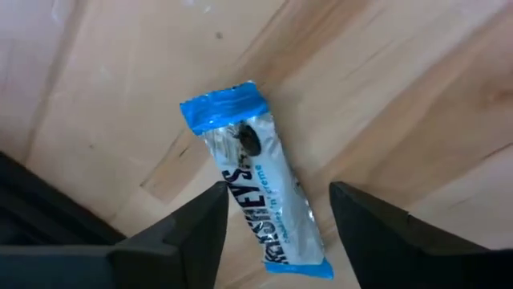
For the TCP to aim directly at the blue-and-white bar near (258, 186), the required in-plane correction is 10 mm left and 9 mm up.
